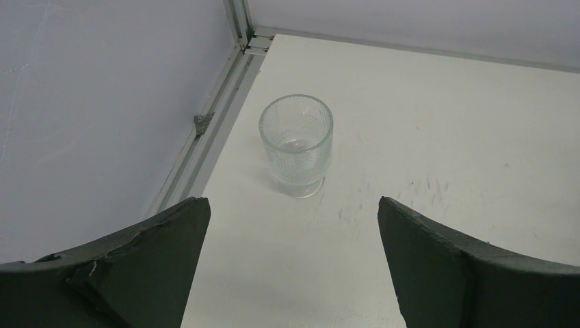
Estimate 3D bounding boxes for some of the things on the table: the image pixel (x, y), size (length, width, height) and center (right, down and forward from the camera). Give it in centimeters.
1. clear glass cup: [296, 130], [6.7, 6.7, 11.0], [1.0, -1.1, 31.8] cm

